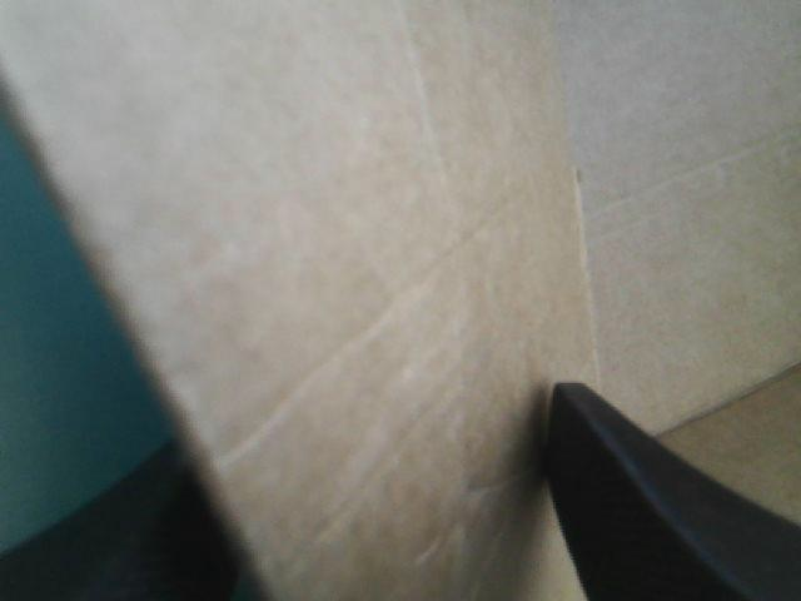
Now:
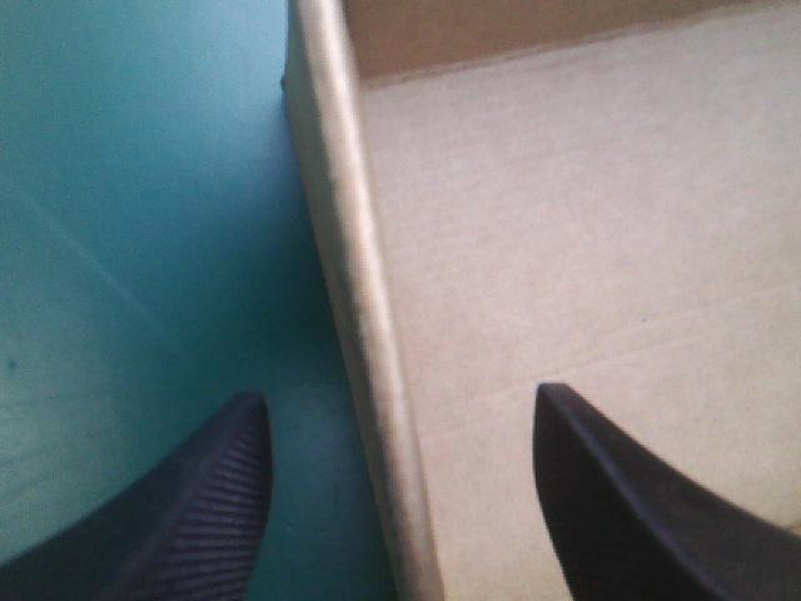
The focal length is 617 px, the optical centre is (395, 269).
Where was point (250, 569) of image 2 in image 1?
on the gripper
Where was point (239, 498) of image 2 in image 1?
on the gripper
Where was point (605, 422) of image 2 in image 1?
on the gripper
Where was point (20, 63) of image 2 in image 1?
out of view
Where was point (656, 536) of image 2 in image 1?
on the gripper
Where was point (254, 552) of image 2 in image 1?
on the gripper
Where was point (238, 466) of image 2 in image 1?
on the gripper
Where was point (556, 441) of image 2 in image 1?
on the gripper
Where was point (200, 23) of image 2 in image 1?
out of view
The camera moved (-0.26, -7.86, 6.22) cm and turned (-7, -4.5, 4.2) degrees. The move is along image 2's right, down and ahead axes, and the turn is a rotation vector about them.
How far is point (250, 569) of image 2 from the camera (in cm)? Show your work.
Match in image 1: it moves with the camera, so can't triangulate
Depth by eye ≈ 10.6 cm
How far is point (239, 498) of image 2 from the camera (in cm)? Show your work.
Match in image 1: it moves with the camera, so can't triangulate
Depth by eye ≈ 9.9 cm
